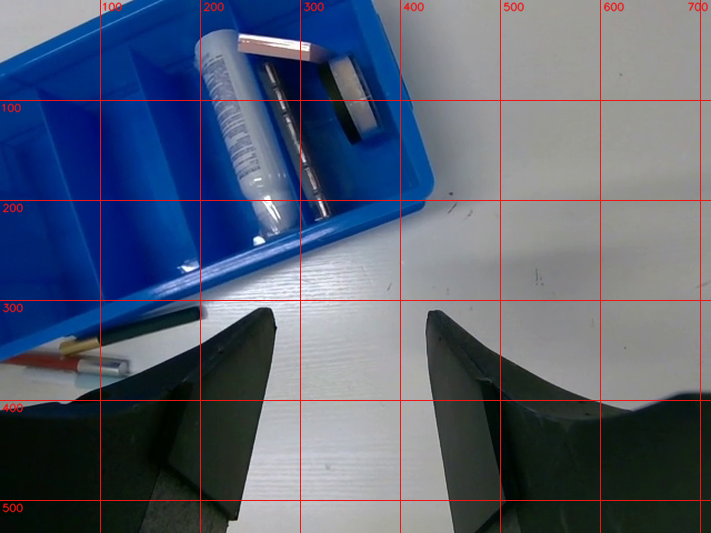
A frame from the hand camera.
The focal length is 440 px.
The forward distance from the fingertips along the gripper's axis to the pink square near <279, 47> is twenty-one centimetres.
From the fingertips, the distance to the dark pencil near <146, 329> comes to twenty-nine centimetres.
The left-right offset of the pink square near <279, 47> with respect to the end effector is five centimetres left.
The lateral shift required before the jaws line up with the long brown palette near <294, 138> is five centimetres left.
